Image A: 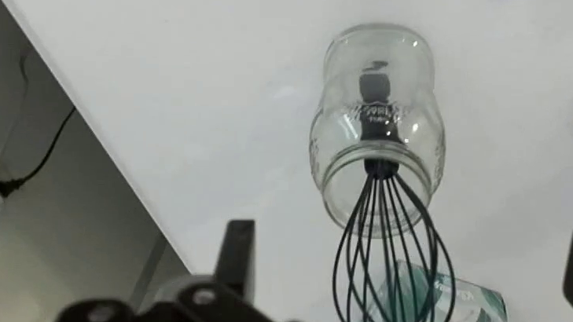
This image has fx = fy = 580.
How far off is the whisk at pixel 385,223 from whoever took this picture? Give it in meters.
0.324 metres
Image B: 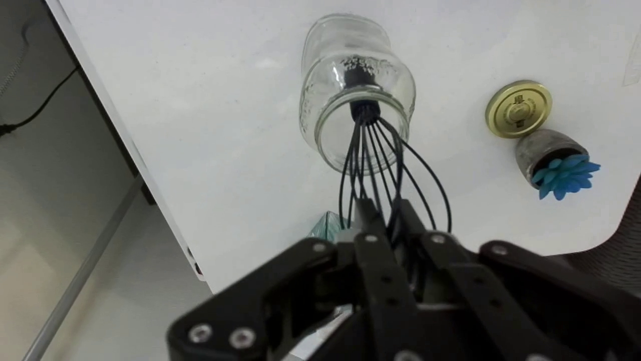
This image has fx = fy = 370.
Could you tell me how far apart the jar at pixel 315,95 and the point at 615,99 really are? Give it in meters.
0.355 metres
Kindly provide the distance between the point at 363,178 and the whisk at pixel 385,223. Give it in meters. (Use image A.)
0.029 metres
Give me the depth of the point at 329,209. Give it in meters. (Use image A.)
0.344 metres
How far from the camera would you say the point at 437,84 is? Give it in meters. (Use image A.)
0.458 metres
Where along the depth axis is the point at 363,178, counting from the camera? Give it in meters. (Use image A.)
0.330 metres
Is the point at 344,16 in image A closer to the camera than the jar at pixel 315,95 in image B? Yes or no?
No
